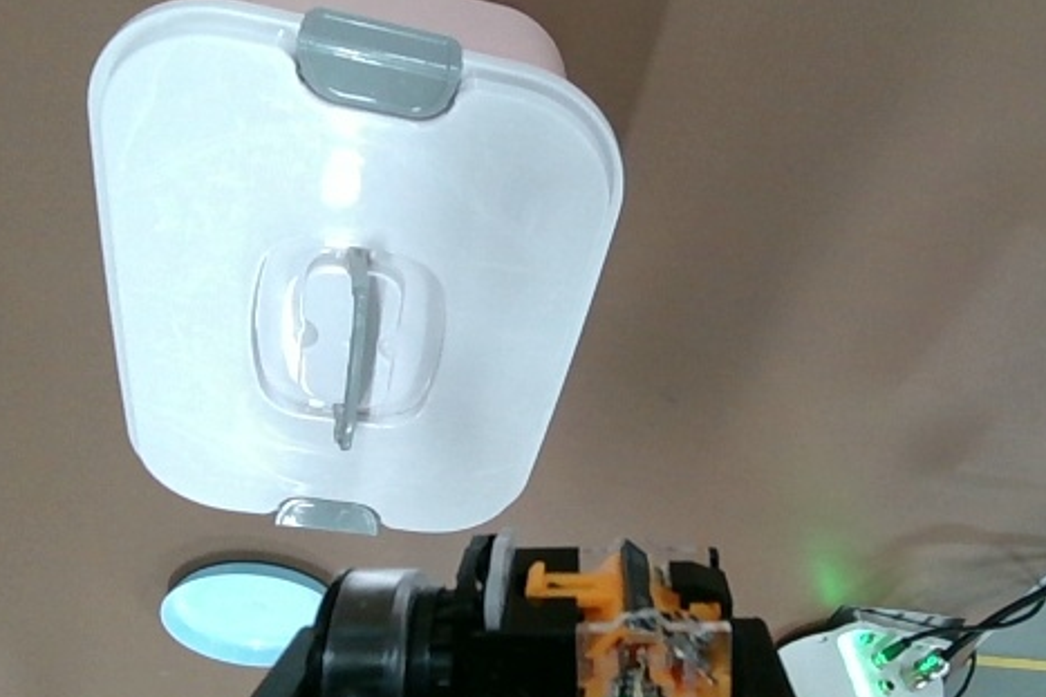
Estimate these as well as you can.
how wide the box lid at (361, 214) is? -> 23.2 cm
